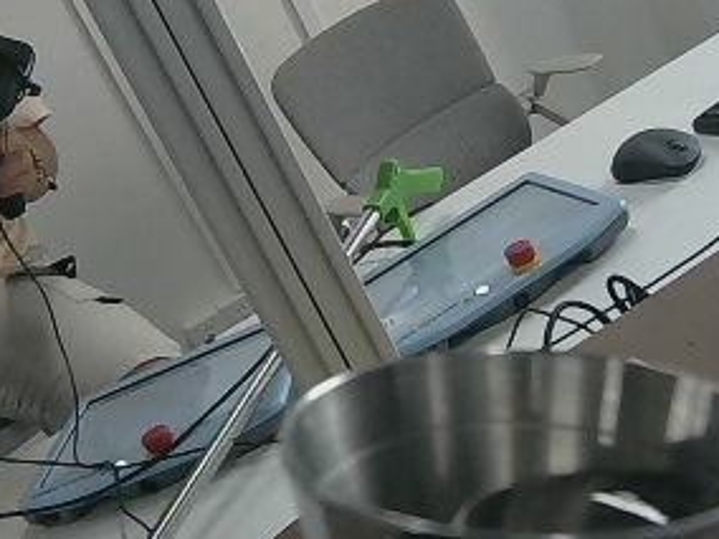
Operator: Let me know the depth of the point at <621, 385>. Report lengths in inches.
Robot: 11 inches
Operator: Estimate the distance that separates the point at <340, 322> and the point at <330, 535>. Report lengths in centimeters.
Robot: 48 centimeters
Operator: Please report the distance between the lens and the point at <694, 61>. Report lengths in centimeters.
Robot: 151 centimeters
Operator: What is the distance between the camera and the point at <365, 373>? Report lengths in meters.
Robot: 0.27 meters
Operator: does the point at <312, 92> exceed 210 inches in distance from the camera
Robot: no
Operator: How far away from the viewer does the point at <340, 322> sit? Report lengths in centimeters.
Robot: 70 centimeters
